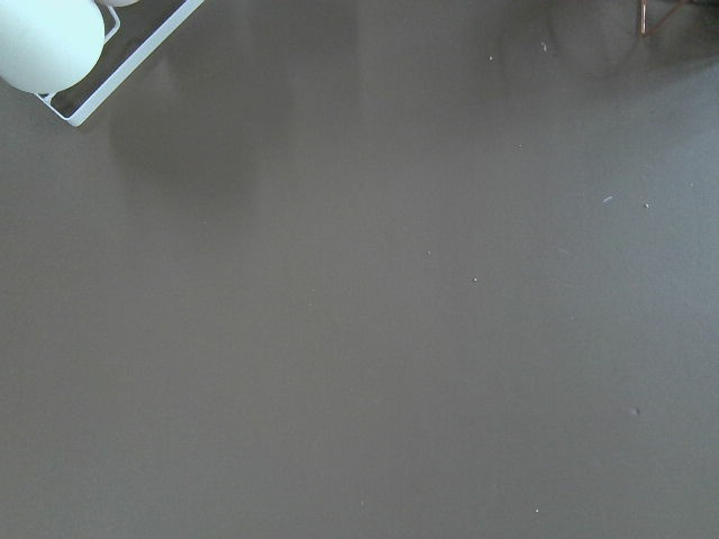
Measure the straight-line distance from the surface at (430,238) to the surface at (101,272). roughly 24.8 cm
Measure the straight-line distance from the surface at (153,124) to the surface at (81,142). roughly 5.6 cm
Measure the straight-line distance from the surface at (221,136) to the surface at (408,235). roughly 16.3 cm
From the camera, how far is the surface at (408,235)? roughly 40.1 cm
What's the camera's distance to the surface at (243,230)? roughly 39.6 cm
